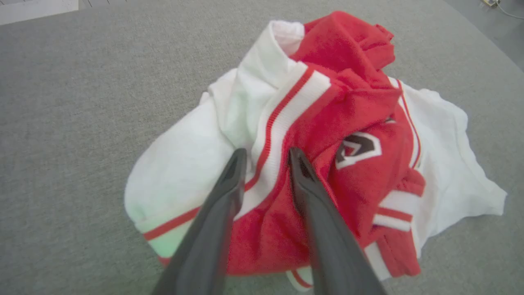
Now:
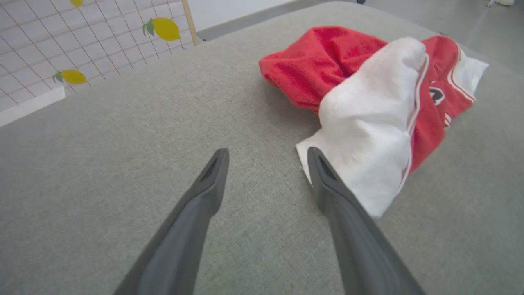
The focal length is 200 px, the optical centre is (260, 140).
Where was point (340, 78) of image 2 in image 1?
moved
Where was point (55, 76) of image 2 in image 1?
out of view
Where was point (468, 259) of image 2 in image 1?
out of view
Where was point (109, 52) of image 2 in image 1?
out of view
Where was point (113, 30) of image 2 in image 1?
out of view
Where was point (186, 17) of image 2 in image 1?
out of view
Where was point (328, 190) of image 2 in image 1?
on the gripper
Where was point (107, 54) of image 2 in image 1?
out of view
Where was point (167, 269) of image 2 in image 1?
on the gripper
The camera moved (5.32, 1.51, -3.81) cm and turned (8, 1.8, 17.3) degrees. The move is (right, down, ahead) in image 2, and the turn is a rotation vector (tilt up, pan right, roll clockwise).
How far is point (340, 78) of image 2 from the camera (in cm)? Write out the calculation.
In image 1: it moved, so can't triangulate
Depth: about 17.5 cm
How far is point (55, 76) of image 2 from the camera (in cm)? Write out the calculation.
In image 1: out of view, so can't triangulate
Depth: about 58.6 cm
